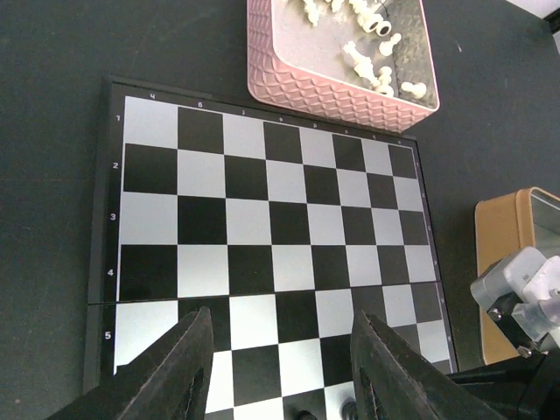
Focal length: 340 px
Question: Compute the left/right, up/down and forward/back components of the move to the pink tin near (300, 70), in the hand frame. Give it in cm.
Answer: right by 1.0 cm, up by 5.7 cm and forward by 19.5 cm

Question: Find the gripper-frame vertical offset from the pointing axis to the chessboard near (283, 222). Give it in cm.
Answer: down by 4.1 cm

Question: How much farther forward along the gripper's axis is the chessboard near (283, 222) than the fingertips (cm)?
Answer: about 14.6 cm

